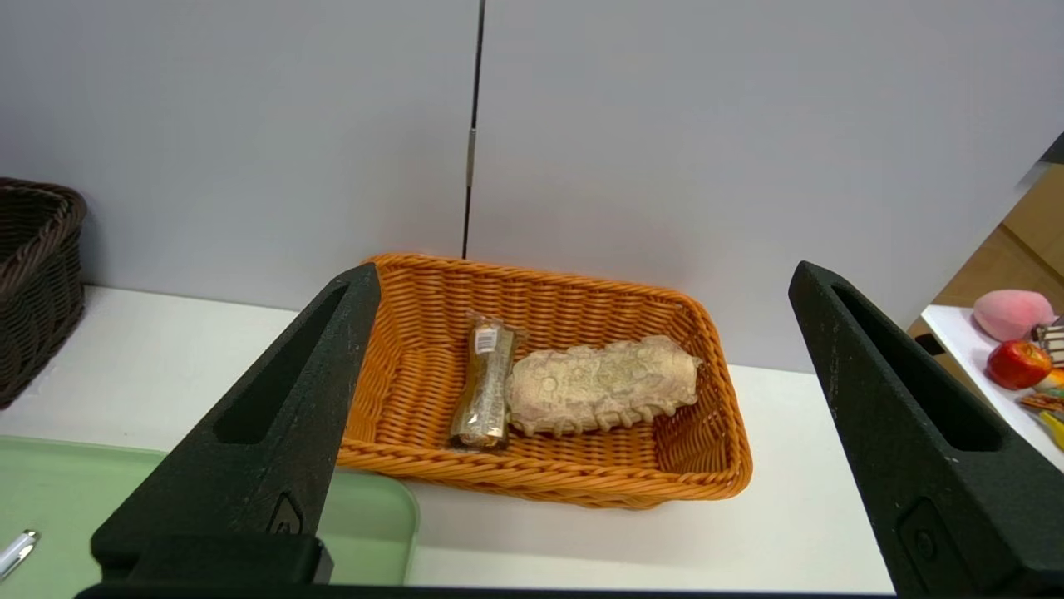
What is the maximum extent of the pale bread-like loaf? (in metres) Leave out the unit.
0.142

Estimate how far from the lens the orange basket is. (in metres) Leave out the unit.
0.413

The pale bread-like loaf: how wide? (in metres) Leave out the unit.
0.061

